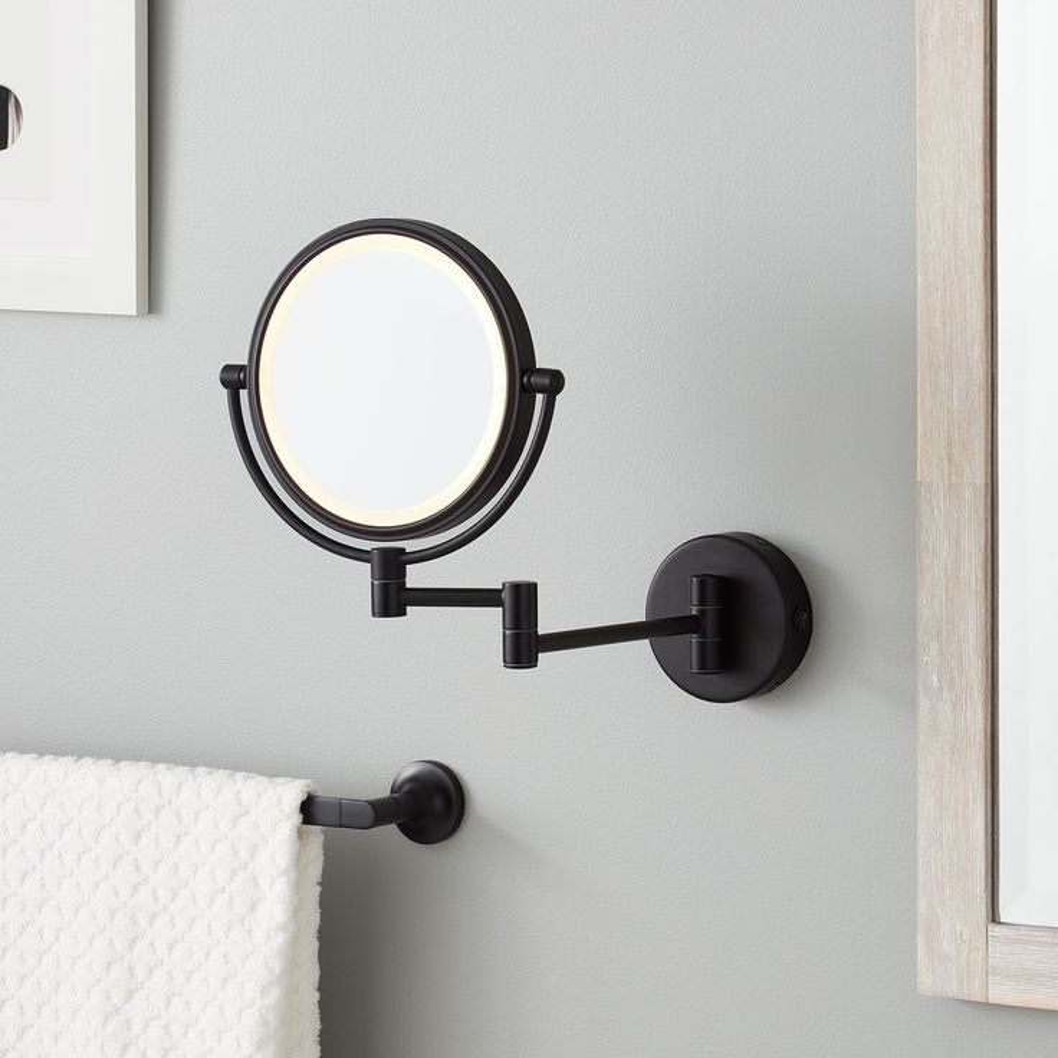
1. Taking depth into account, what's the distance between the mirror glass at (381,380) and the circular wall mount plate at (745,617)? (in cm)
Around 31 centimeters.
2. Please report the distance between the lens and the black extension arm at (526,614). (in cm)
Around 140 centimeters.
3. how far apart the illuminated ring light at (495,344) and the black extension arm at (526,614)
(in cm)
Around 18 centimeters.
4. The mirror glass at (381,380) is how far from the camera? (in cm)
Around 146 centimeters.
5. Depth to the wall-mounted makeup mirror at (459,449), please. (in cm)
Around 144 centimeters.
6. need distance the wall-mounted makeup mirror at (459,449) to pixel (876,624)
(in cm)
Around 33 centimeters.
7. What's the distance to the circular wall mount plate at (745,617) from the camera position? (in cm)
Around 155 centimeters.
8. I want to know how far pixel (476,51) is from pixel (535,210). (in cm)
Around 13 centimeters.
